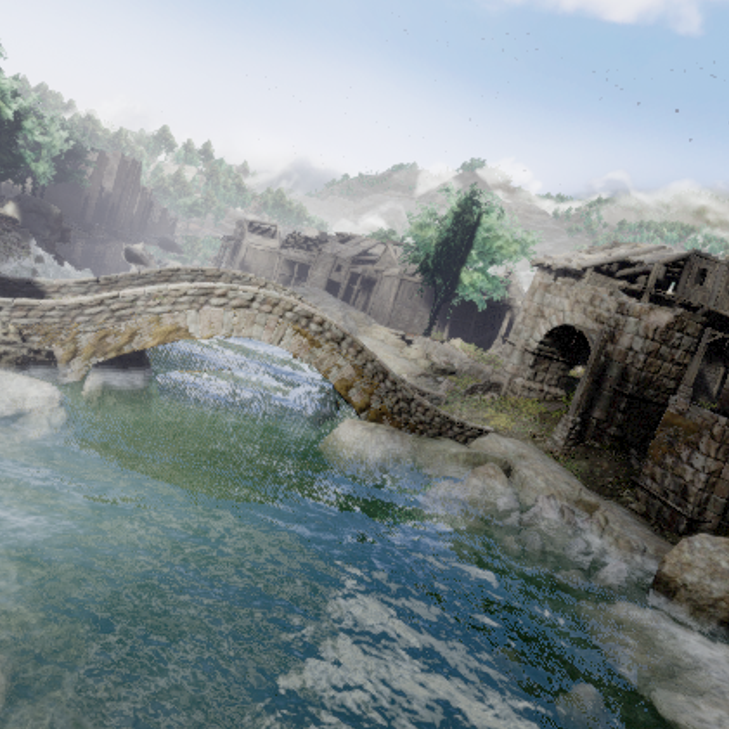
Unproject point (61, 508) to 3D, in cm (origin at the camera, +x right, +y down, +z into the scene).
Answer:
(-643, 299, 1181)

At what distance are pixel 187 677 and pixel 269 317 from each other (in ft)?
36.1

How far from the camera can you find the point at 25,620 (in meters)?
8.86

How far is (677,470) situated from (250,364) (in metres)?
19.6

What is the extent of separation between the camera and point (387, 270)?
54997 mm

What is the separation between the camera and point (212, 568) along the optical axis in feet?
39.3

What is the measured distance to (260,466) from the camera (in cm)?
1740

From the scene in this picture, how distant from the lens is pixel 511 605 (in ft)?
44.7

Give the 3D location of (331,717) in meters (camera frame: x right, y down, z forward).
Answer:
(-0.55, 5.49, 9.43)

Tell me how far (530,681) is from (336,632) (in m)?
3.72

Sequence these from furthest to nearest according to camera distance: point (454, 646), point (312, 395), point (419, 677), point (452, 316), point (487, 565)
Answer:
point (452, 316) > point (312, 395) > point (487, 565) > point (454, 646) > point (419, 677)

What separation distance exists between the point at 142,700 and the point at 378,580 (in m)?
5.99

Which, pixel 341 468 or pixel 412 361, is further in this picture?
pixel 412 361

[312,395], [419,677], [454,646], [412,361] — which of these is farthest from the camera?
[412,361]

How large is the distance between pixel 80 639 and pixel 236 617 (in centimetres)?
279

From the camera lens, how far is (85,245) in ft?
207

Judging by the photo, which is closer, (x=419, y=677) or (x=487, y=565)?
(x=419, y=677)

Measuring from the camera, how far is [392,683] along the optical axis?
10515 millimetres

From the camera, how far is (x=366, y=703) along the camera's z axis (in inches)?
390

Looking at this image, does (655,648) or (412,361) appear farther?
(412,361)

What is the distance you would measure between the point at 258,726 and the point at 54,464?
786cm

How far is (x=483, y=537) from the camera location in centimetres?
1618

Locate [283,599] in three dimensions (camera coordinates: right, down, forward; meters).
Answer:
(-1.69, 4.71, 11.83)
